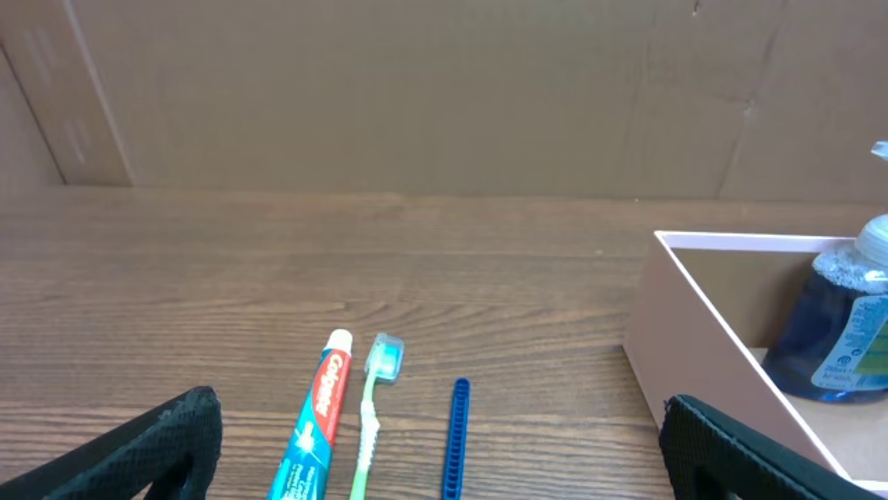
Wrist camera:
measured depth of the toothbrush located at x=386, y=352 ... 33.4 centimeters
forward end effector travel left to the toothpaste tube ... 9.3 centimeters
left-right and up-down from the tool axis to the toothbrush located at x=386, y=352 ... Left 4.3 centimeters / down 14.1 centimeters
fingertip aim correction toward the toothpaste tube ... Left 7.8 centimeters / down 14.7 centimeters
